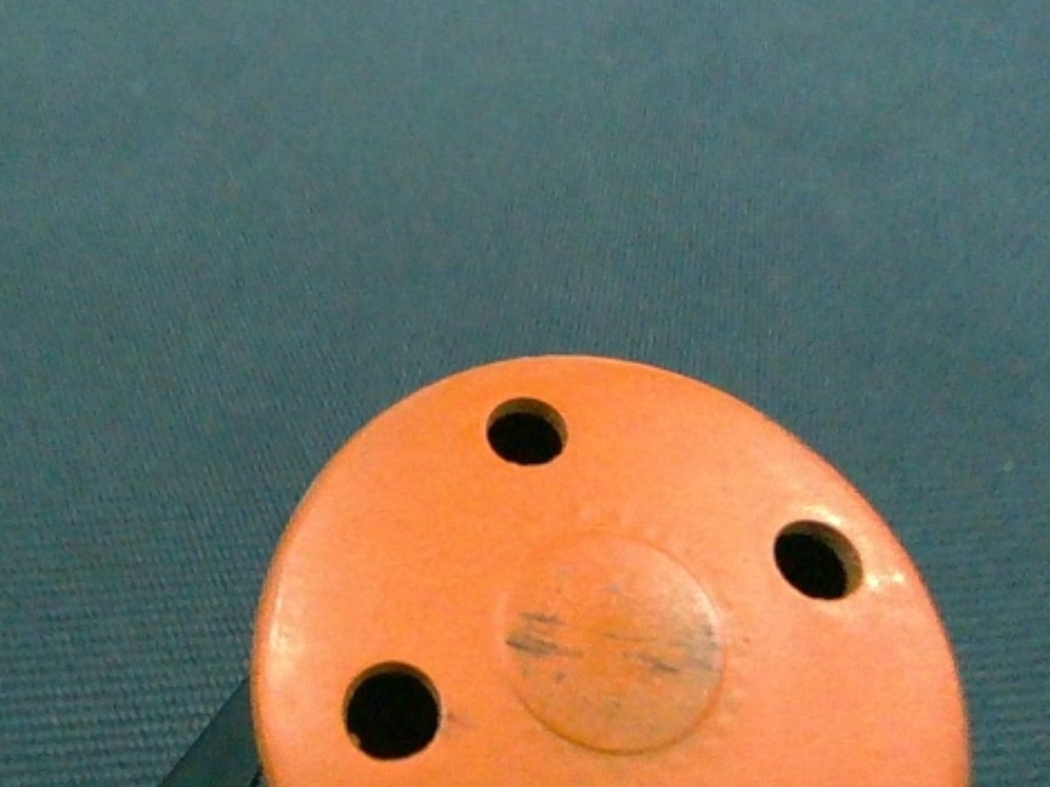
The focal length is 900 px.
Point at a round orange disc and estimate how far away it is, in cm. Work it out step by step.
Position in the image: (605, 685)
Edge pixels: (255, 659), (950, 659)
Size in the image = 950 - 255 = 695 px
True size: about 5.2 cm
Depth = focal length * true size / size in the image = 900 * 5.2 / 695 = 6.7 cm
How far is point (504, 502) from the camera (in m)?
0.07
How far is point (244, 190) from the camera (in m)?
0.26
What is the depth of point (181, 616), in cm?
17.3
